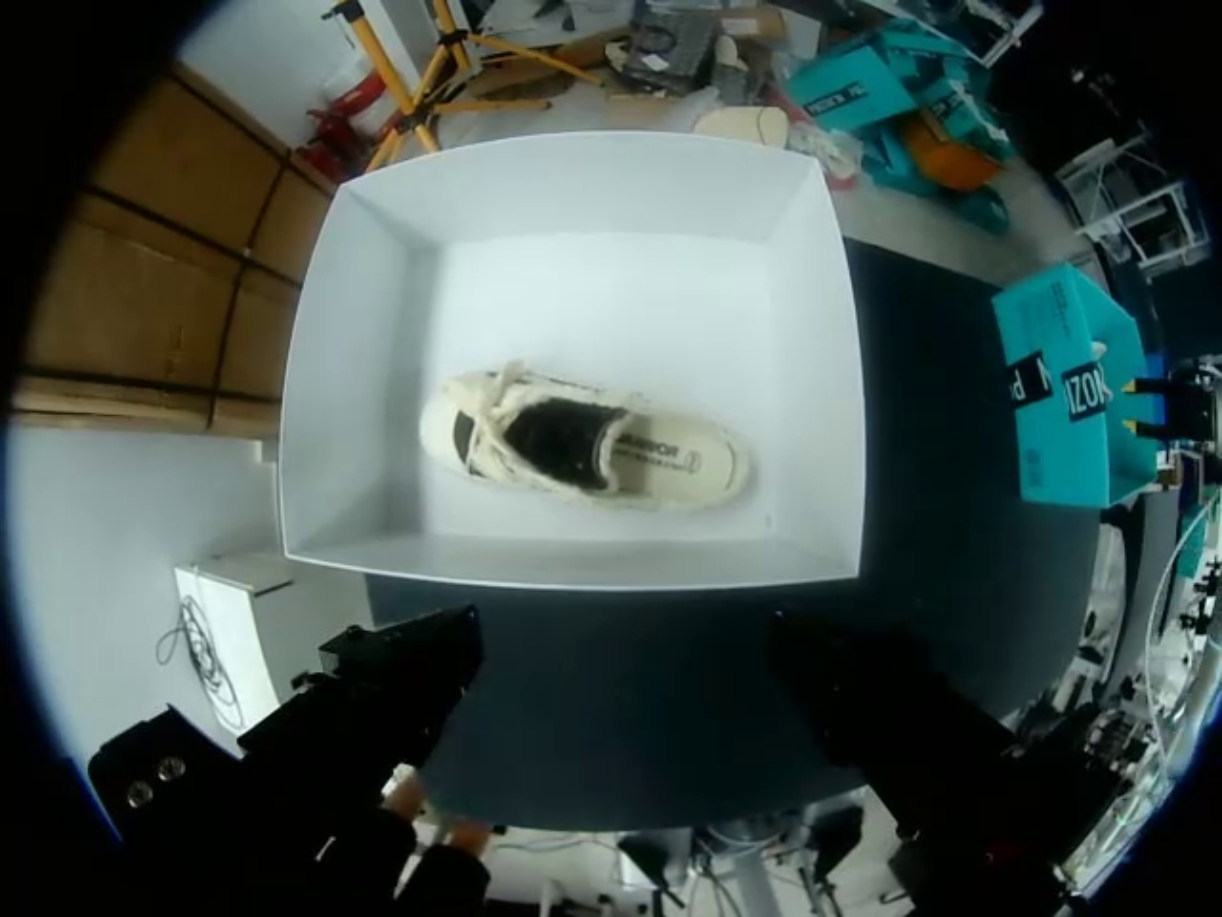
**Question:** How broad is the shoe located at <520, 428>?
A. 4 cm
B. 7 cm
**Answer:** B. 7 cm

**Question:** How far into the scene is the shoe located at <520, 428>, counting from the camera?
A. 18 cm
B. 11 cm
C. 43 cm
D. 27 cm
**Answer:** D. 27 cm

